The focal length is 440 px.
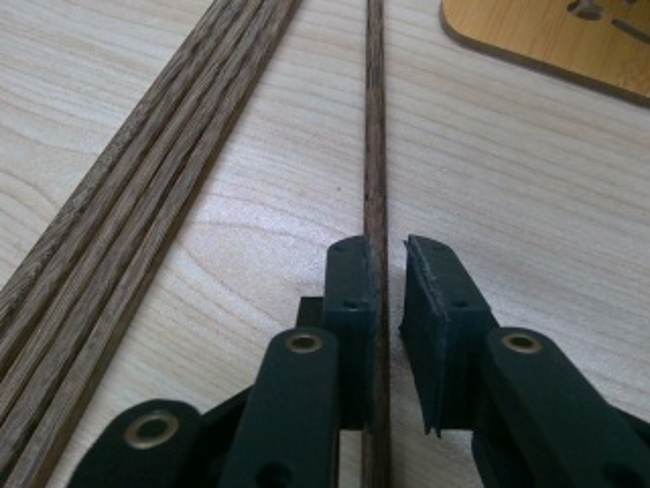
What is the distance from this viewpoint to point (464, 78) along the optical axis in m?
0.134

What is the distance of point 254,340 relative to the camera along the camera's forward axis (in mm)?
114

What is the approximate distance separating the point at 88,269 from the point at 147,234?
0.057 ft

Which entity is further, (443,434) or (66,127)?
(66,127)

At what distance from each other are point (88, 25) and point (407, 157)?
0.119 meters

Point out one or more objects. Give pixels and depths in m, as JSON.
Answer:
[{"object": "single dark wooden chopstick", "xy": [374, 153], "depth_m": 0.128}]

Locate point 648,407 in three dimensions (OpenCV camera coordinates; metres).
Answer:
(0.077, 0.039, 0.100)

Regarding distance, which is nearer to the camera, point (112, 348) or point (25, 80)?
point (112, 348)

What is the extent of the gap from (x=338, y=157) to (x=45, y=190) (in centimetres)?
8.7

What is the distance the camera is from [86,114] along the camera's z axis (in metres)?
0.142

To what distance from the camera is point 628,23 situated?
13.1 centimetres

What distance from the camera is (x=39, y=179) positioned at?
0.445 ft

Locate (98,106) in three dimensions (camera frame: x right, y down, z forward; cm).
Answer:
(-7.1, -4.3, 14.3)

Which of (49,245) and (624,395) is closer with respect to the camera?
(624,395)

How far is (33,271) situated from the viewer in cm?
12.1

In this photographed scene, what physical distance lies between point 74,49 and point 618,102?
17.5cm

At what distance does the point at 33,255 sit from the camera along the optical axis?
122 mm

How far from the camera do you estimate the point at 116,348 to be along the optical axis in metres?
0.117
